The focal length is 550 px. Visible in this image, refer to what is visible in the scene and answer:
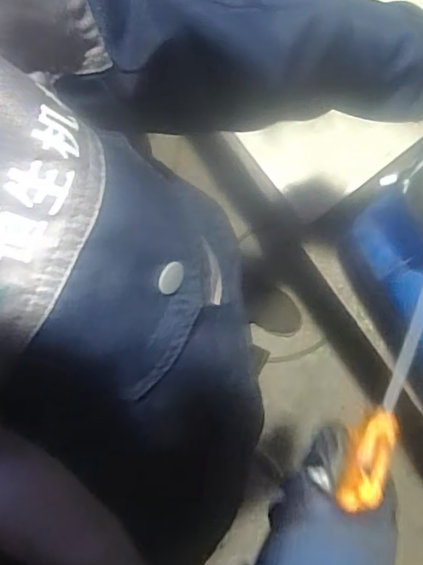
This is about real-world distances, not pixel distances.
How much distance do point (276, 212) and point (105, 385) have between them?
30.19 inches

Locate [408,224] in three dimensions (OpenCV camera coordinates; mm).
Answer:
(245, -73, 650)

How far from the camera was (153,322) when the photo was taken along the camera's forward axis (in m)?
0.241

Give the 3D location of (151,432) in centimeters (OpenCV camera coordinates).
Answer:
(-2.4, 6.3, 28.9)

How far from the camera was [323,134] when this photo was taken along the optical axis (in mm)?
930

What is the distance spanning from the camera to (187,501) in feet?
1.120

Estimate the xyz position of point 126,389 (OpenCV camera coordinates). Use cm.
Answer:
(-3.2, 3.8, 25.1)

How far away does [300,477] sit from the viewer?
15.28 inches

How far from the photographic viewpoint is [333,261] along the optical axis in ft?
3.042

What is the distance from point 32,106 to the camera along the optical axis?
0.182 metres

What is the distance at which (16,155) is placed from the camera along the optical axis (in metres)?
0.184

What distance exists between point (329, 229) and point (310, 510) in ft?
2.070

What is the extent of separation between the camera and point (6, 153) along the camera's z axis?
0.183 metres

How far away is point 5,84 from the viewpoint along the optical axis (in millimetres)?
175
